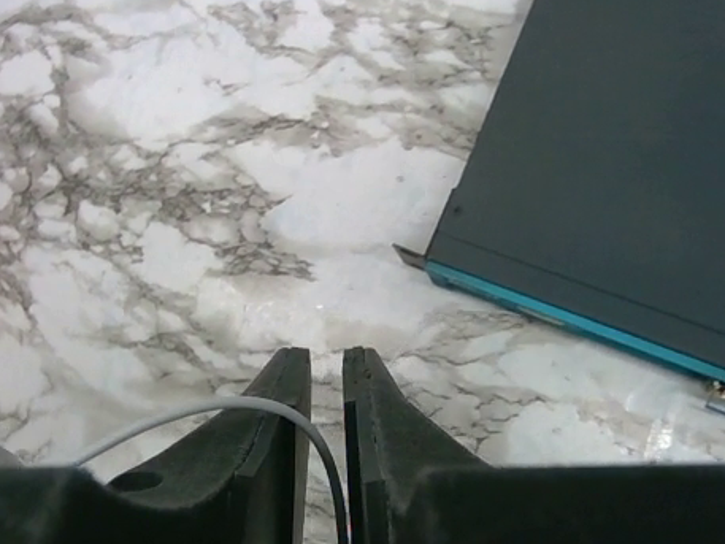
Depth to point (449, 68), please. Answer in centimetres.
I'd say 39.8 centimetres.
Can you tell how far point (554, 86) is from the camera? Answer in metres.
Estimated at 0.334 metres.
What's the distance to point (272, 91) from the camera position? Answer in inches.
That's 16.7 inches.
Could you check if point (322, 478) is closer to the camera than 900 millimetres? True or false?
True.
